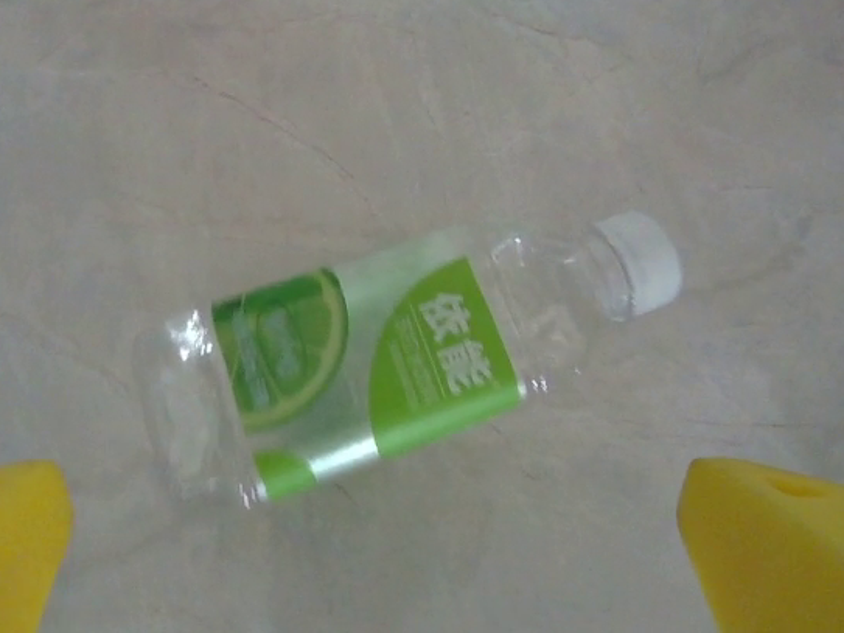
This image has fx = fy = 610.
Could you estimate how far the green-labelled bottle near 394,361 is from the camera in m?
0.159
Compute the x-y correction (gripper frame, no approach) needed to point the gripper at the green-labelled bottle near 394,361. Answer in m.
0.006 right; 0.020 down
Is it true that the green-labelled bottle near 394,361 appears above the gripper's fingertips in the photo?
yes
